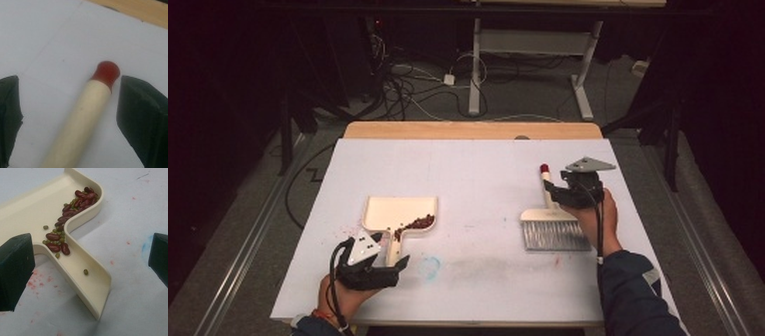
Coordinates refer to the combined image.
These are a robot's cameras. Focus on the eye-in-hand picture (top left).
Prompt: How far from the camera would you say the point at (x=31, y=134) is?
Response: 17.3 centimeters.

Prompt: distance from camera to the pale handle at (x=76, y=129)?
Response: 16.3 centimeters.

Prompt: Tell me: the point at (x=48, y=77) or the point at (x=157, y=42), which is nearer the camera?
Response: The point at (x=48, y=77).

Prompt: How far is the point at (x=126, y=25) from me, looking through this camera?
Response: 28.4 centimeters.

